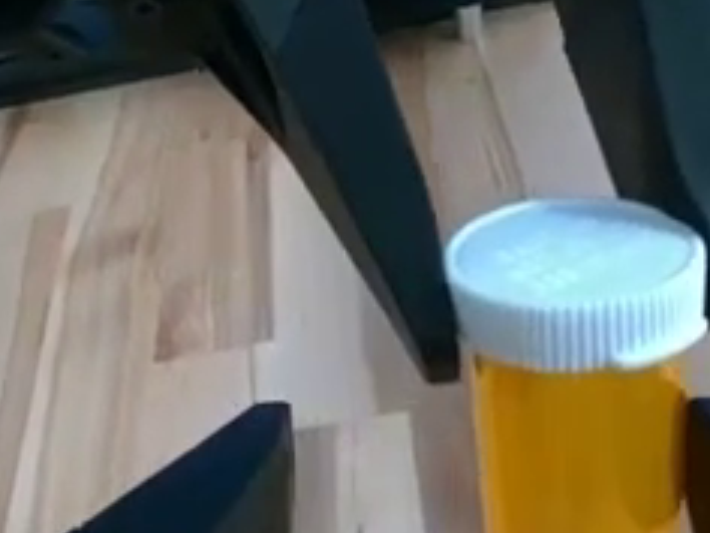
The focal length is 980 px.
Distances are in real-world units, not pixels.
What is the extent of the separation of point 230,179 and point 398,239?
1.052 ft

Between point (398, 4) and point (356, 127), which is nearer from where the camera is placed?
point (356, 127)

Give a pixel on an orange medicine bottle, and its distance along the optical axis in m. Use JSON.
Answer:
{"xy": [588, 519], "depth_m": 0.098}

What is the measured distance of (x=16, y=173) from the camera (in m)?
0.444

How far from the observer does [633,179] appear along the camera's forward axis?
0.116m

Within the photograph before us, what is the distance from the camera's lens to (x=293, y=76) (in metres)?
0.097

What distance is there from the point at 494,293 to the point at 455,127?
32.2 cm

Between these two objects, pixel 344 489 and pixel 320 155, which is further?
pixel 344 489

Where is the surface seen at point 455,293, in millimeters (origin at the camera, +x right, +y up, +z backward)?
(10, -3, -96)

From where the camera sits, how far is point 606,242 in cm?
9.9

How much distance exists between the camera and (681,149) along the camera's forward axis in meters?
0.105

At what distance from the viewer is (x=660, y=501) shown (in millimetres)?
99

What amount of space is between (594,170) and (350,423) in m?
0.142

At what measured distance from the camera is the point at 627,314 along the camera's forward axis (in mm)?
87

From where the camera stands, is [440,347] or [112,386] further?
[112,386]

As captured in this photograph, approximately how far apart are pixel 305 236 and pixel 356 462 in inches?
4.20

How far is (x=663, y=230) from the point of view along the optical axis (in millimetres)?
100

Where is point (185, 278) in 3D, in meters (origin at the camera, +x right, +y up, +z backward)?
(-0.064, -0.005, -0.376)
